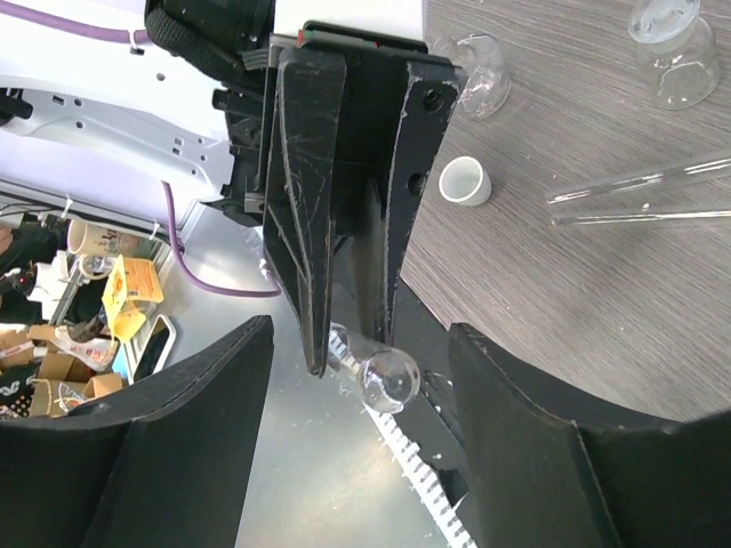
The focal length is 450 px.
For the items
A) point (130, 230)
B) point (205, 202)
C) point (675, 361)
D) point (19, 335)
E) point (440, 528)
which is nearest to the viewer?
point (675, 361)

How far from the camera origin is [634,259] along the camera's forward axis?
341 millimetres

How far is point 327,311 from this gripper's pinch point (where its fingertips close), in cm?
3.0

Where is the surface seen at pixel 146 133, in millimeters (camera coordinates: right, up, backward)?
(-210, 134, -422)

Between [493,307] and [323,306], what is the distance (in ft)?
0.89

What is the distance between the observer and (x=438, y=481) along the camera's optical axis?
1.352ft

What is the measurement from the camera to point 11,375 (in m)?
2.87

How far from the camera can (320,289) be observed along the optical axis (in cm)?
17.5

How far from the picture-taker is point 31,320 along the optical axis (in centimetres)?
129.0

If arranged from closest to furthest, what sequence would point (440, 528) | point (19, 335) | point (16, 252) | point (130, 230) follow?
point (440, 528), point (130, 230), point (16, 252), point (19, 335)

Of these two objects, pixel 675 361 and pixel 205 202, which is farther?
pixel 205 202

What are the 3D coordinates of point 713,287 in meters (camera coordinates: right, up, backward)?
(0.238, -0.009, -0.305)

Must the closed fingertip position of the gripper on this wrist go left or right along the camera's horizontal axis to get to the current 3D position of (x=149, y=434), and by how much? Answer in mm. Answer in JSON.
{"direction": "left", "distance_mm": 27}

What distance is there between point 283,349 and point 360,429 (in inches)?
6.63

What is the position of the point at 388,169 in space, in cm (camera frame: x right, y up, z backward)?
(0.8, 4.1, -17.4)

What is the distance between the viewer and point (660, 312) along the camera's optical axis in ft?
1.06

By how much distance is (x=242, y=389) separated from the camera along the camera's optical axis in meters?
0.11

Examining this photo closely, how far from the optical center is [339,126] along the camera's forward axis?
0.561ft

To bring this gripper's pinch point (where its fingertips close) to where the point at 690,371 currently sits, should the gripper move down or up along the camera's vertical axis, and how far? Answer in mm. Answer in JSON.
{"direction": "down", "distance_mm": 50}

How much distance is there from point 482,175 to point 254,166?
25.2 cm

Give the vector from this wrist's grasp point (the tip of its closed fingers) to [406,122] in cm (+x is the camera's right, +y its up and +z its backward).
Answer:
(1.7, 7.4, -1.6)

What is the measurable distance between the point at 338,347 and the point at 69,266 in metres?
1.38

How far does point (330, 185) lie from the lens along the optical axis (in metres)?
0.17

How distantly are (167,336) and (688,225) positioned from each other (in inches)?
30.98

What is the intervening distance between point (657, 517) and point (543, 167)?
402mm

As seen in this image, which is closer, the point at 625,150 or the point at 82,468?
the point at 82,468

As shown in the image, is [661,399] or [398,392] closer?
[398,392]
